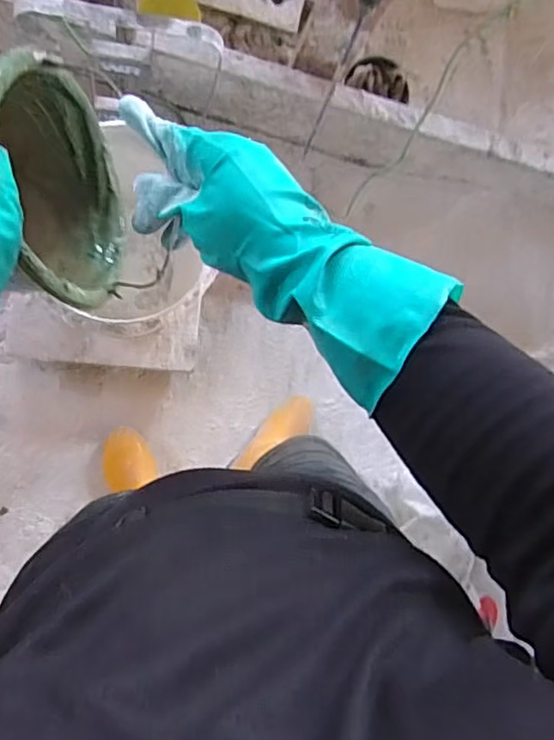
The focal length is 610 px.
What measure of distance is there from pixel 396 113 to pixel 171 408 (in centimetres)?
79.7

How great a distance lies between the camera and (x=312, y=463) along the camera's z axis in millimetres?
754

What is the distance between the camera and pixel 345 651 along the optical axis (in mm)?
253

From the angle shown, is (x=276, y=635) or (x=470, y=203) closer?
(x=276, y=635)

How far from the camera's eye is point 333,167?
1474 mm

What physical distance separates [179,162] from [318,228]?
123mm

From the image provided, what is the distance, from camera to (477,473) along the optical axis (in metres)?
0.335

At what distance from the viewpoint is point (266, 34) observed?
4.533 ft

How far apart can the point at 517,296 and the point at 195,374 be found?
83.6cm

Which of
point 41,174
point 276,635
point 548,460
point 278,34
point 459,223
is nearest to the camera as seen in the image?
point 276,635

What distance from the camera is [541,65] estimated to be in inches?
66.38

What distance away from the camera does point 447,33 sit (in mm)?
1625

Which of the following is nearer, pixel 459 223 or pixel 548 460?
pixel 548 460

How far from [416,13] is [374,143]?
1.655 feet

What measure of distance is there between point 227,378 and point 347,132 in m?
0.595

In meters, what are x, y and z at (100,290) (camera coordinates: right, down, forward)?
(-0.180, -0.080, 0.595)

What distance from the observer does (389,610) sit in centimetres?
27.6

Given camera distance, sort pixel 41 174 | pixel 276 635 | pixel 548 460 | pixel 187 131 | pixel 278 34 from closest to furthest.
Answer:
pixel 276 635 < pixel 548 460 < pixel 187 131 < pixel 41 174 < pixel 278 34

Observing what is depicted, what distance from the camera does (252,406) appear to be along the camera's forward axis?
4.680ft

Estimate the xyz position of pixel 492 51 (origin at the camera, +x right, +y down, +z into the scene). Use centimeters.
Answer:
(53.8, -80.7, 164.4)

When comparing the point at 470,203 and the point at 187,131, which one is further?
the point at 470,203

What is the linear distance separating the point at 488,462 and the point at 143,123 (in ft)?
1.104

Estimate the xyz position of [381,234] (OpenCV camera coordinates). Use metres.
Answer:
(0.254, -0.339, 1.572)
